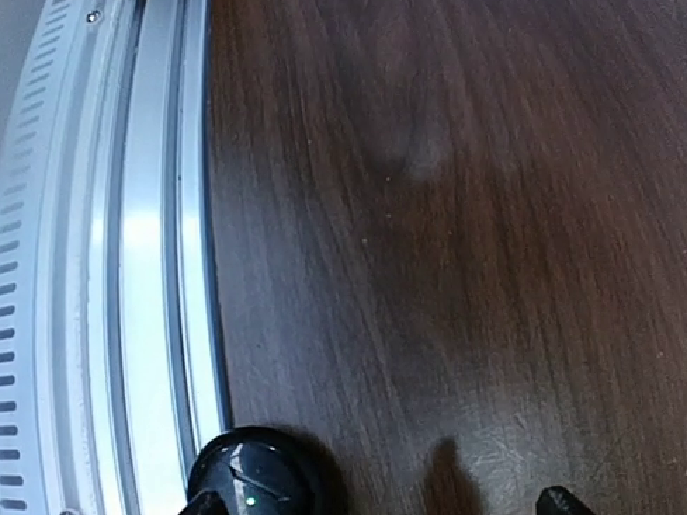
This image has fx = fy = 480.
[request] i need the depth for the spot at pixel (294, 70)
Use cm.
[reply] In camera coordinates, the spot at pixel (294, 70) has a depth of 21.5 cm.
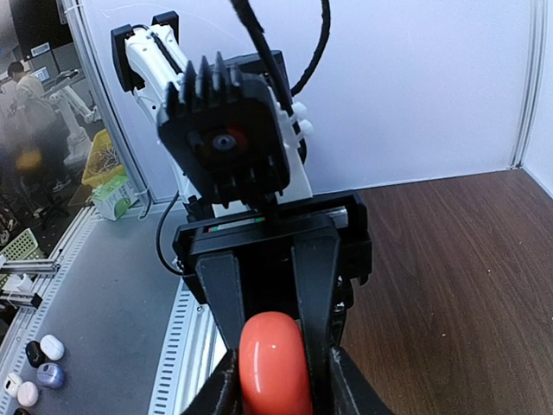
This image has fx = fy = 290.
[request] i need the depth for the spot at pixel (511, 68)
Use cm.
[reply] In camera coordinates, the spot at pixel (511, 68) has a depth of 49.2 cm.
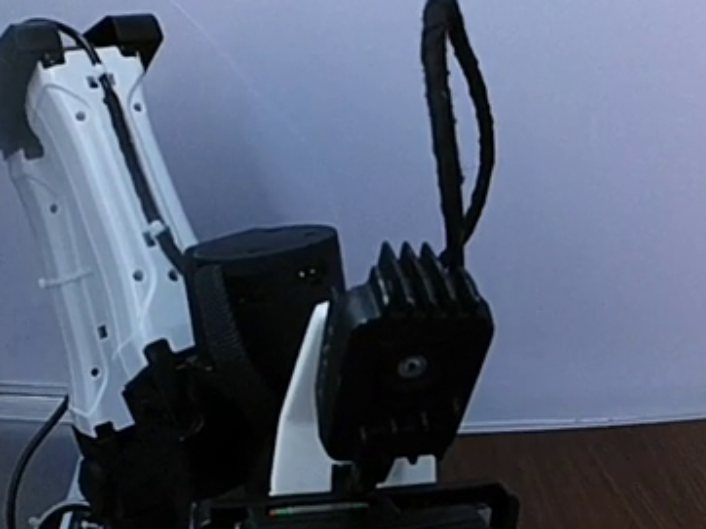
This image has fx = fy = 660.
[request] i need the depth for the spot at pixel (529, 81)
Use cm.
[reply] In camera coordinates, the spot at pixel (529, 81) has a depth of 59.0 cm.
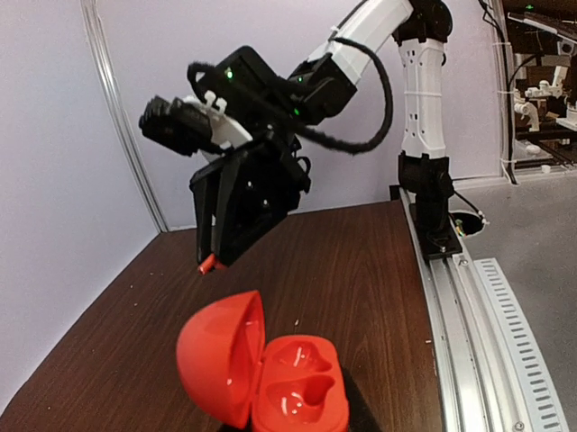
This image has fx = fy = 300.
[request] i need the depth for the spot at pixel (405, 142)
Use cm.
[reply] In camera coordinates, the spot at pixel (405, 142) has a depth of 46.2 cm.
